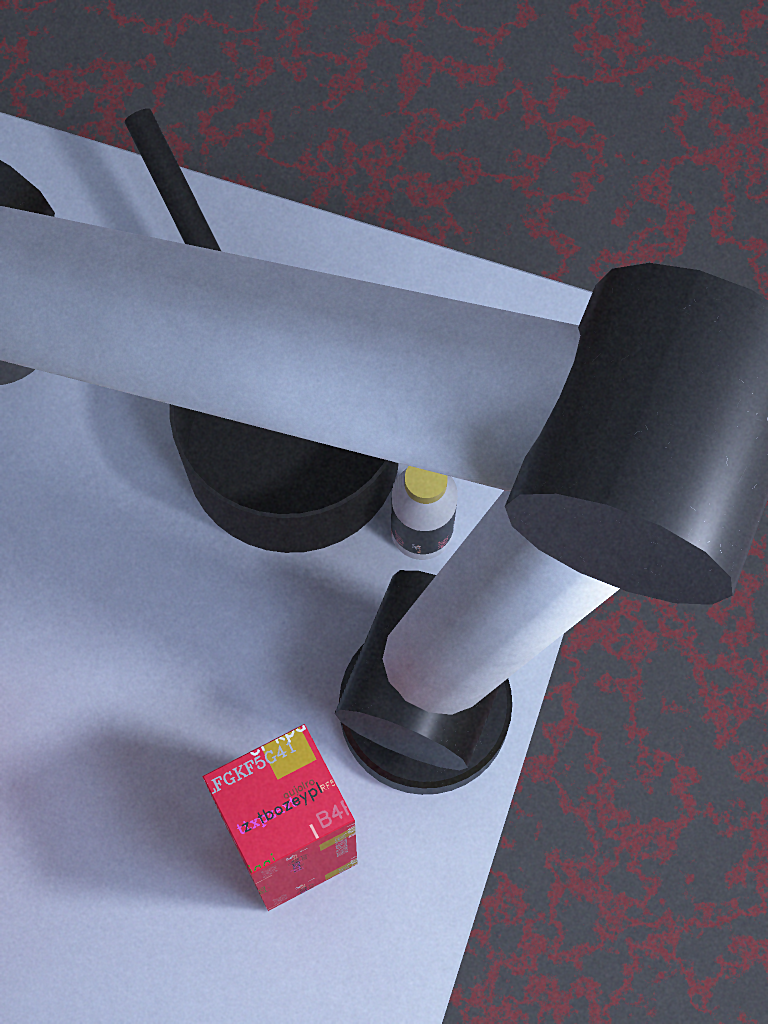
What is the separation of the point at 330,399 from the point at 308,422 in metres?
0.021

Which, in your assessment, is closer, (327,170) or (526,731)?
(526,731)

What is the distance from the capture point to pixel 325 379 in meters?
0.823

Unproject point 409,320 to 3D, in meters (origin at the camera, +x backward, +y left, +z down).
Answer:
(-0.814, -0.011, -0.079)

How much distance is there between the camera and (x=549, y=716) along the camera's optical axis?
2.184 metres

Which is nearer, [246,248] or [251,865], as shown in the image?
[251,865]

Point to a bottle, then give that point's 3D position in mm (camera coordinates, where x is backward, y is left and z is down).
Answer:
(423,512), at (-1386, -28, 0)

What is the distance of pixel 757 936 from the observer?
2112mm

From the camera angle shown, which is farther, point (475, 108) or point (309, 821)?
point (475, 108)

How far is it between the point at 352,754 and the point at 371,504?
184 millimetres

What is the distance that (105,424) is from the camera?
4.954 feet

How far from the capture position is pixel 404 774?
139.3cm

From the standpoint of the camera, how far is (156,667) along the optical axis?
145.2 cm

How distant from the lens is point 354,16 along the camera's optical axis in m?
2.454

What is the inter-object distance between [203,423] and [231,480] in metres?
0.051

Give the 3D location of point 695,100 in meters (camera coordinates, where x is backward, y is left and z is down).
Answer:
(-2.420, -0.384, -0.507)

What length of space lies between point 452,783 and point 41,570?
13.75 inches

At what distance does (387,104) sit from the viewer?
241.6 centimetres
